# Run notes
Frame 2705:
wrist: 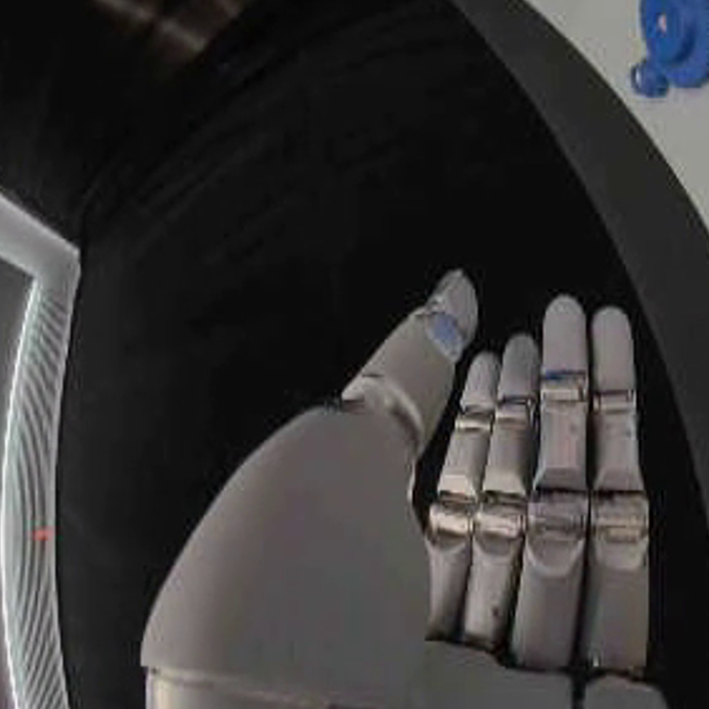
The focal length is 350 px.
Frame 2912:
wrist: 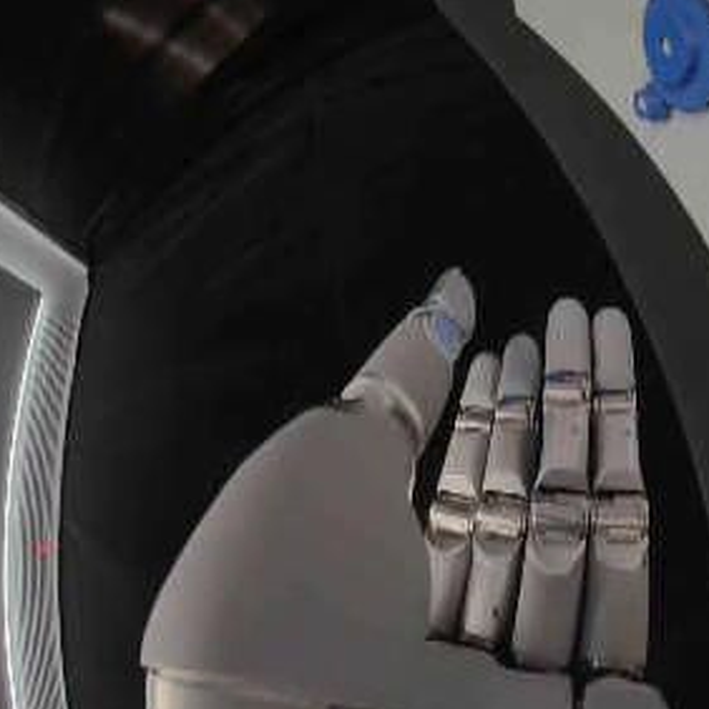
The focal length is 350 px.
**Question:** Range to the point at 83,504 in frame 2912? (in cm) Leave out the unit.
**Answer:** 118.0

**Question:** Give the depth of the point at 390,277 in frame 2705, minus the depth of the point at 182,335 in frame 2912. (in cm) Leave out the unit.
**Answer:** -31.3

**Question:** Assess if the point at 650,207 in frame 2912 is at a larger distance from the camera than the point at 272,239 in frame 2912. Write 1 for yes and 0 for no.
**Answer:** 0

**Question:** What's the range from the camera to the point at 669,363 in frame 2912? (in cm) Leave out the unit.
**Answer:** 23.9

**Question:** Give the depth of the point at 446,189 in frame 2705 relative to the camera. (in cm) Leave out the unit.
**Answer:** 83.4

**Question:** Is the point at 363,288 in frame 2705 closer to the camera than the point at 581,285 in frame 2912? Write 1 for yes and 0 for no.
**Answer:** 0

